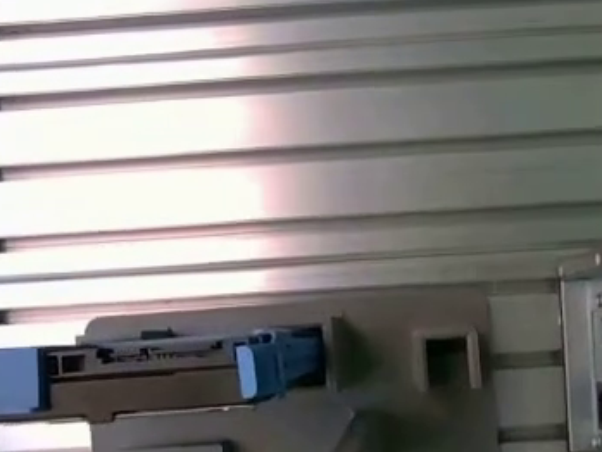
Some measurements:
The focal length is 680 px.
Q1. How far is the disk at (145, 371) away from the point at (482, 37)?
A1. 26.1 cm.

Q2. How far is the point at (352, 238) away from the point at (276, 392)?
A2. 16.7 cm.

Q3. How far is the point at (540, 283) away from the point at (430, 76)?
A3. 12.9 cm.

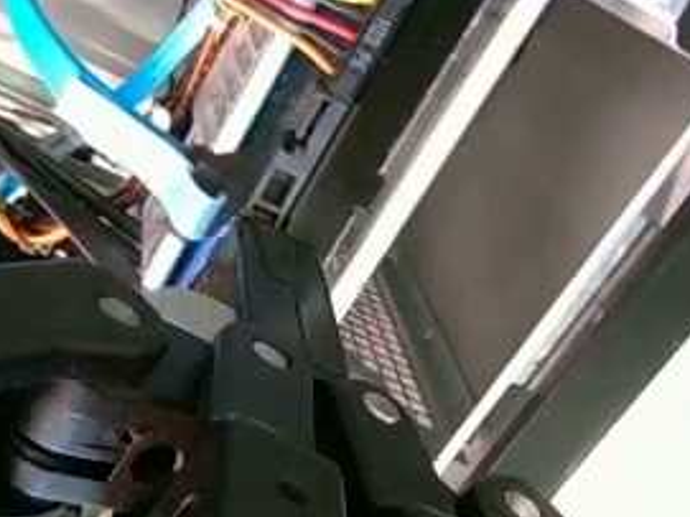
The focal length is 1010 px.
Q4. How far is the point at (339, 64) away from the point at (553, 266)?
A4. 10.3 cm.

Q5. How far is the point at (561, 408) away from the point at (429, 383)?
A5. 7.8 cm.

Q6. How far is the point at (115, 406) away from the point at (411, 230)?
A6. 27.1 cm.

